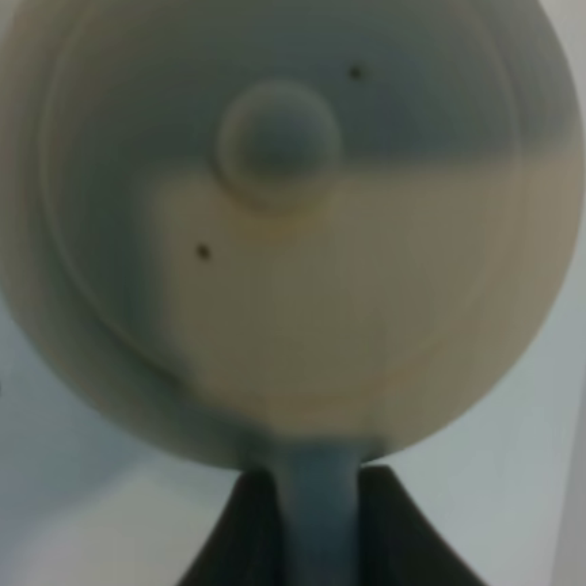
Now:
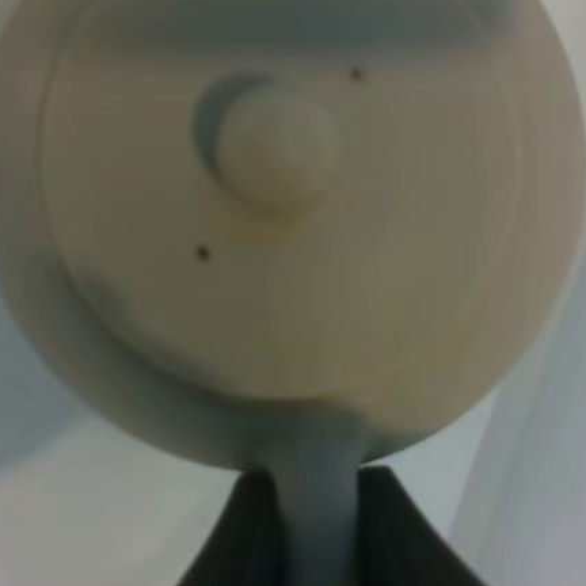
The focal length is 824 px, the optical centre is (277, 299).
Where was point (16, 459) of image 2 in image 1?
[91, 409]
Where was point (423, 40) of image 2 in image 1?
out of view
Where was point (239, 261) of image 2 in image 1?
[222, 150]
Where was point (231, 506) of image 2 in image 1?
on the gripper
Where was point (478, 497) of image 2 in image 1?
out of view
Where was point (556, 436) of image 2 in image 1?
out of view
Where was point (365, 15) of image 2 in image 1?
out of view
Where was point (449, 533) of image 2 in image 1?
[564, 479]
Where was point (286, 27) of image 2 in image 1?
out of view
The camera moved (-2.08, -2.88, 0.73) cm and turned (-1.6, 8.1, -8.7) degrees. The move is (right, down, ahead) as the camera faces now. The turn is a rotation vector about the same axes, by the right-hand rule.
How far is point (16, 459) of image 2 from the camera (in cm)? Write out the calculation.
Match in image 1: (91, 409)
Lens distortion: small
With the camera's turn undone = (91, 409) rotated by (1.6, -8.1, 8.7) degrees = (-49, 350)
Shift in y = 350 - 459 = -109 px
Pixels from centre = 350 - 299 = 51 px
Depth = (focal length * move down - pixels from centre * move ahead) / shift = (824 * (-2.88) - 51 * 0.73) / (-109) = (-2373.12 - 37.23) / (-109) = -2410.35 / (-109) = 22.1 cm
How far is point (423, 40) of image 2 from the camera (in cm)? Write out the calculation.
Match in image 1: out of view, so can't triangulate
Estimated depth ~ 14.9 cm
